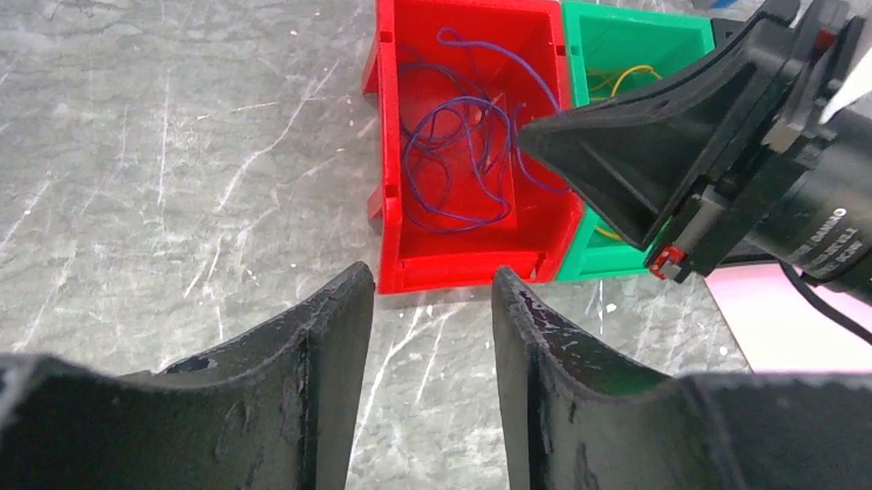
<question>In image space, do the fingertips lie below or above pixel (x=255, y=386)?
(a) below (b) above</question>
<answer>(b) above</answer>
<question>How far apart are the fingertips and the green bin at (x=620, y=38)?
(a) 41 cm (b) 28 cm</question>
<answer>(b) 28 cm</answer>
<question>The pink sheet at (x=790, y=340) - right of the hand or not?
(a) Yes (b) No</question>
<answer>(a) Yes</answer>
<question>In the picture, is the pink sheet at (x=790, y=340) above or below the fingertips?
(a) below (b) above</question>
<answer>(a) below</answer>
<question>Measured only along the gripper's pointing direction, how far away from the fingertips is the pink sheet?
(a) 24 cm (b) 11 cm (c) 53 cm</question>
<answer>(b) 11 cm</answer>
